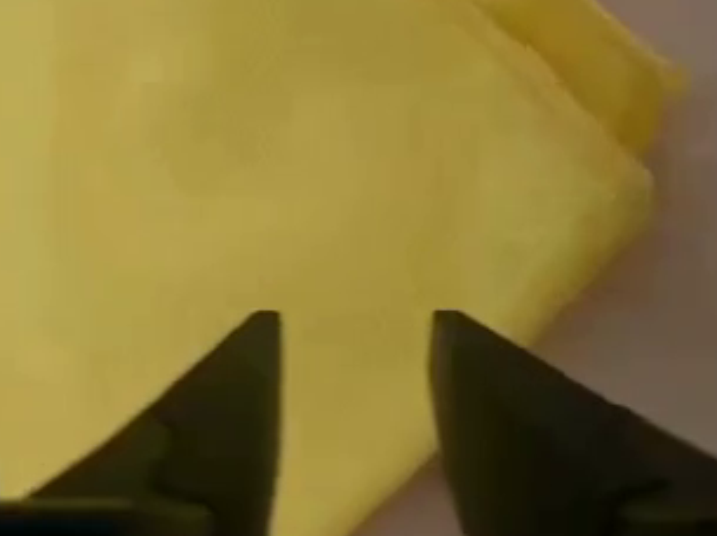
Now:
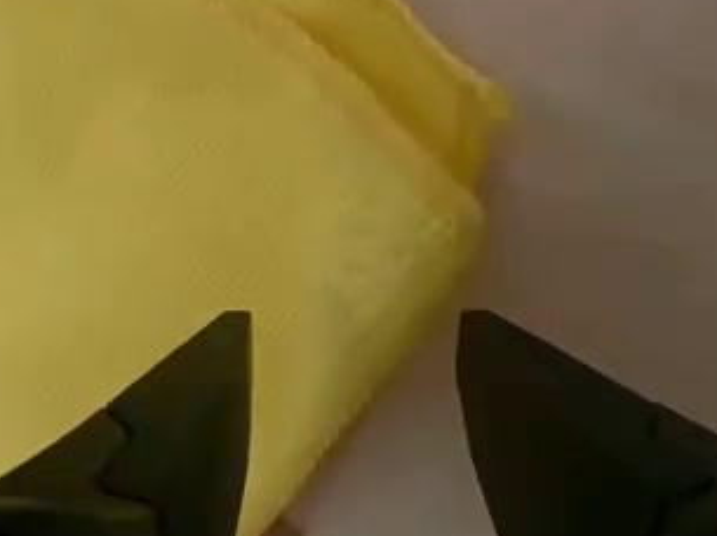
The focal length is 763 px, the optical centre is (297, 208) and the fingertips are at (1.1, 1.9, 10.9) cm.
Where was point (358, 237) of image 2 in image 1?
[529, 205]
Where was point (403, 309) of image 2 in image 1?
[577, 261]
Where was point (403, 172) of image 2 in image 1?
[573, 143]
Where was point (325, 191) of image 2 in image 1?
[502, 164]
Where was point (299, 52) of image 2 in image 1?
[482, 35]
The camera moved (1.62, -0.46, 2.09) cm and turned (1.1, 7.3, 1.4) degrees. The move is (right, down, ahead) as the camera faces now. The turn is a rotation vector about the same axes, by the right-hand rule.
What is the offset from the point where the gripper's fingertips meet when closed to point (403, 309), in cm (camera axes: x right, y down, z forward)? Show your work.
Match in image 1: (577, 261)
Lens distortion: small
Corrected for the turn = (577, 261) rotated by (-1.1, -7.3, -1.4) degrees = (473, 268)
Disparity in x = 473 − 403 = 70 px
Pixels from centre = 473 − 297 = 176 px
Depth = (focal length × move right − pixels from centre × move ahead) / disparity = (763 × 1.62 − 176 × 2.09) / 70 = (1236.06 − 367.84) / 70 = 868.22 / 70 = 12.4 cm
Right of the camera = (x − centre x) × depth / focal length = (403 − 297) × 12.4 / 763 = 1.7 cm
Down from the camera = (y − centre y) × depth / focal length = (309 − 208) × 12.4 / 763 = 1.6 cm
From the fingertips = (right, down, depth) − fingertips = (1.7, 1.6, 12.4) − (1.1, 1.9, 10.9) = (0.6, -0.3, 1.5) cm
Between the fingers? no
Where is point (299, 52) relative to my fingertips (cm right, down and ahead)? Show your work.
Match in image 1: (482, 35)
Lens distortion: small
Corrected for the turn = (482, 35) rotated by (-1.1, -7.3, -1.4) degrees = (377, 51)
Disparity in x = 377 − 299 = 78 px
Pixels from centre = 377 − 297 = 80 px
Depth = (focal length × move right − pixels from centre × move ahead) / disparity = (763 × 1.62 − 80 × 2.09) / 78 = (1236.06 − 167.2) / 78 = 1068.86 / 78 = 13.7 cm
Right of the camera = (x − centre x) × depth / focal length = (299 − 297) × 13.7 / 763 = 0.0 cm
Down from the camera = (y − centre y) × depth / focal length = (52 − 208) × 13.7 / 763 = -2.8 cm
From the fingertips = (right, down, depth) − fingertips = (0.0, -2.8, 13.7) − (1.1, 1.9, 10.9) = (-1.1, -4.7, 2.8) cm
Between the fingers? no
